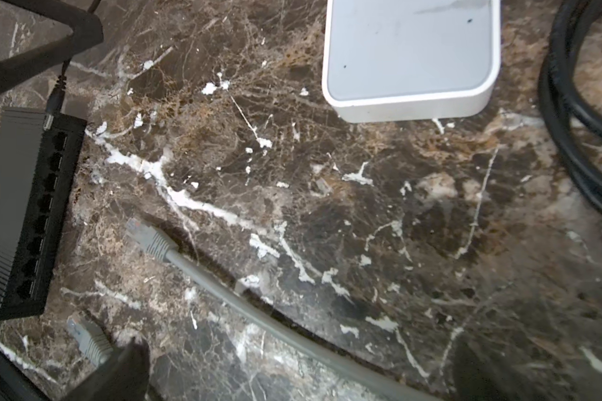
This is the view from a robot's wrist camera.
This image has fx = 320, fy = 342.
Tell me which way, left or right, the TCP should go for the black switch at (21, 211).

left

Along the line the hand is pointing, how far ahead of the fingertips does the plug at (54, 95) lie? Round it.

0.20 metres

what's the side-to-side gap from the fingers to the plug at (54, 95)
Round it.

0.20 metres to the left

Determine the vertical component, in the gripper camera image, of the plug at (54, 95)'s offset from the gripper's pointing line. Round it.

0.03 metres up

How far to go forward till I'm level with the black switch at (21, 211)? Round it.

0.13 metres

